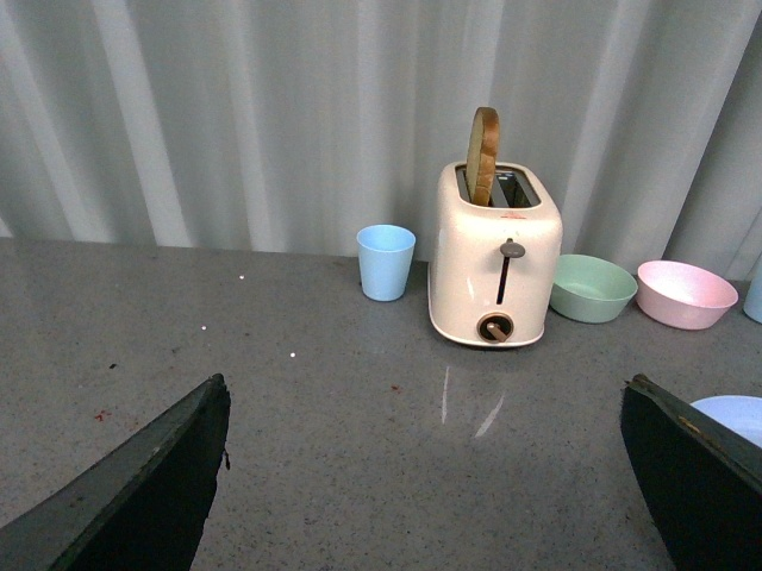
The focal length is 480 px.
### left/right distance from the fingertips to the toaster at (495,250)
4.3 in to the right

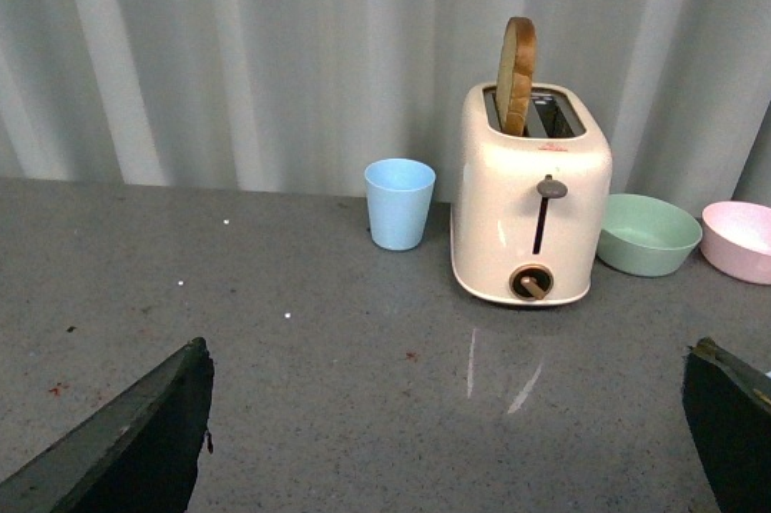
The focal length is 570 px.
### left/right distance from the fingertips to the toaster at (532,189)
4.3 in to the right

